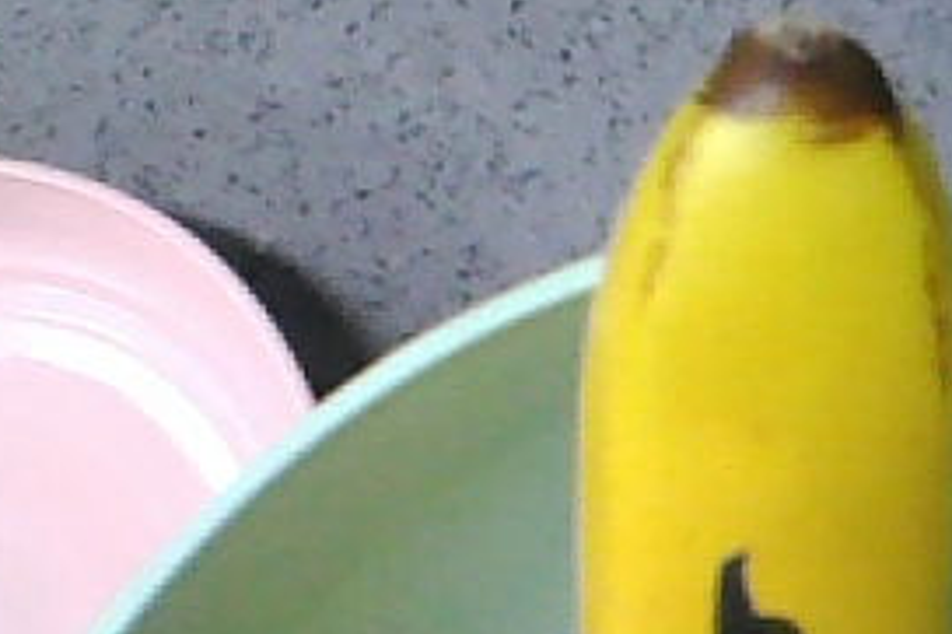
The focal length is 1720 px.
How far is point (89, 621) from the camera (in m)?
0.29
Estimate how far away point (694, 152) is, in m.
0.15
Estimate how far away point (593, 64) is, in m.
0.31
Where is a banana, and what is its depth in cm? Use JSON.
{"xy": [775, 338], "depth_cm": 15.0}
